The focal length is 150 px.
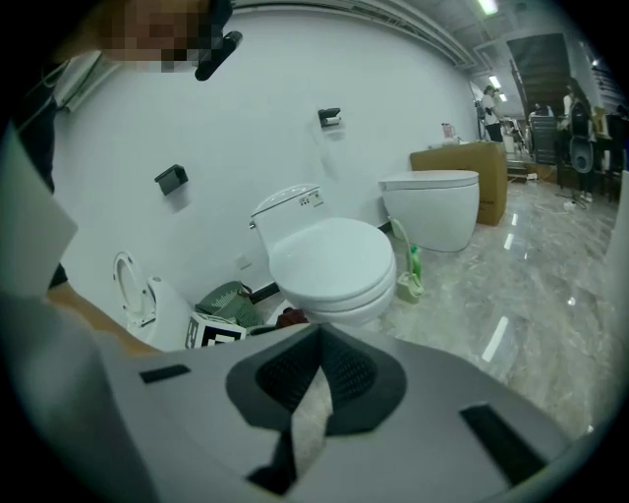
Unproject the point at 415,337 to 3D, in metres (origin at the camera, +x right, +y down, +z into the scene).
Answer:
(0.390, 0.351, 0.486)

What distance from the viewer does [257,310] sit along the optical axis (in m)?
1.03

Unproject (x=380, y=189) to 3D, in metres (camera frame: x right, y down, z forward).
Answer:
(0.490, -0.488, 1.069)

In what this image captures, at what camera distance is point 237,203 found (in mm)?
886

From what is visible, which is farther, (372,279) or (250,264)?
(250,264)

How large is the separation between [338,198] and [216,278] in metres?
1.11

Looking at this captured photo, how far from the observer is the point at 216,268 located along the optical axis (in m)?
0.95

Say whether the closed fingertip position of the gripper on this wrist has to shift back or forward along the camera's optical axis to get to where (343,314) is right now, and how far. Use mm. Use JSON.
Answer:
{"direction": "forward", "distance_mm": 161}

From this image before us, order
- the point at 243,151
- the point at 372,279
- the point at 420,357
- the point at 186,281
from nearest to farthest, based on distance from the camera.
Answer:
the point at 420,357 → the point at 372,279 → the point at 243,151 → the point at 186,281

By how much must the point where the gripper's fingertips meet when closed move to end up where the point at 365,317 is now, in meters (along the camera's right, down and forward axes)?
(0.100, 0.082, 0.169)

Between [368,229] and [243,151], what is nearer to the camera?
[368,229]

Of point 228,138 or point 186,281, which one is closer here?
point 228,138

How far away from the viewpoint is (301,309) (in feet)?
0.98

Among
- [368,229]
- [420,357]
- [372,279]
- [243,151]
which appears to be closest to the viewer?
[420,357]

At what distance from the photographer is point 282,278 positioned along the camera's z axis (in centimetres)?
36.5

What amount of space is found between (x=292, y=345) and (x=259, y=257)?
1049 mm

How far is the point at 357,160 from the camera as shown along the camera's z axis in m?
1.08

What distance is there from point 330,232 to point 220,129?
101.0cm

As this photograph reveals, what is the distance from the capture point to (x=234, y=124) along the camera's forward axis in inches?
28.04

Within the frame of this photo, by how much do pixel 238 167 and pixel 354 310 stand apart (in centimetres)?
104.3

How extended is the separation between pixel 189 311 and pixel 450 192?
163.2cm

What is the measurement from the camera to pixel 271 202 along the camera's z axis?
669 mm

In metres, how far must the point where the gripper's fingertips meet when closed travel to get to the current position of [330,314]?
0.19

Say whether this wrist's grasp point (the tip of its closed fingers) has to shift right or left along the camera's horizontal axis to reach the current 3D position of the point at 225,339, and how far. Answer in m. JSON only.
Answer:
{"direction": "left", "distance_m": 0.118}

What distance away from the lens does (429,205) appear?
2.460ft

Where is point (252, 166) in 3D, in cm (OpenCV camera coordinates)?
(-43.8, -55.6, 84.8)

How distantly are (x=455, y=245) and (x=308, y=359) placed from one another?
1097 millimetres
